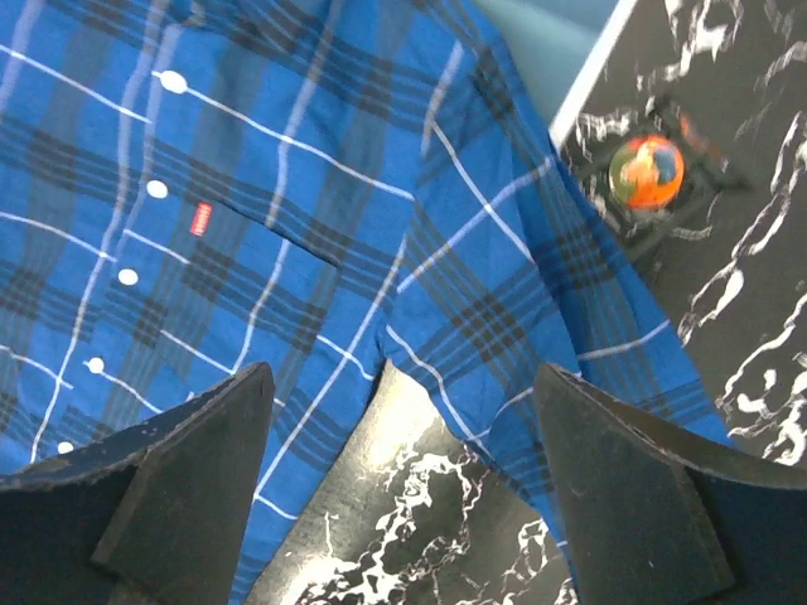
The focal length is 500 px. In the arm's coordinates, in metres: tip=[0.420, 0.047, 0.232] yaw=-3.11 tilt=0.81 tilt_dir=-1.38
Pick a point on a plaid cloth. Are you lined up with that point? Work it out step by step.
Plaid cloth: at (323, 189)
Spot straight below the gripper: (453, 317)
Offset right in the picture ≈ -0.092 m
Offset up in the picture ≈ 0.090 m
Picture right, in the arm's axes = (cos(yaw), sin(yaw)) = (cos(-3.11), sin(-3.11)) = (-1.000, -0.032)
Picture up, in the arm's axes = (-sin(yaw), cos(yaw)) = (0.032, -1.000)
Move = offset right * picture right + offset up * picture up = -0.092 * (-1.000, -0.032) + 0.090 * (0.032, -1.000) = (0.095, -0.087) m
Target = tip + move = (0.420, 0.047) + (0.095, -0.087) = (0.515, -0.040) m
Length of the move = sqrt(0.095^2 + (-0.087)^2) = 0.129 m
Lined up (within 0.02 m)? 0.129 >= 0.02, so no
